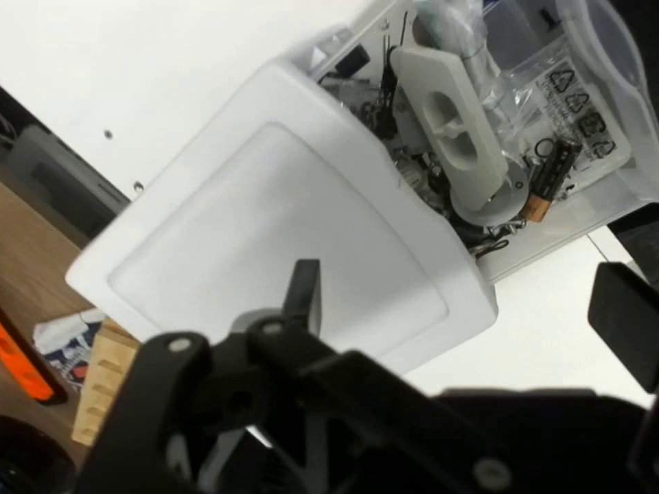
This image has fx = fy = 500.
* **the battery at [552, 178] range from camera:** 26.7 cm
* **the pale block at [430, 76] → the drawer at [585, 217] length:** 11.3 cm
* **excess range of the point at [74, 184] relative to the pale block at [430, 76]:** 87.9 cm
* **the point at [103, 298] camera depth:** 31.9 cm
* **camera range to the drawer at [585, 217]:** 26.2 cm
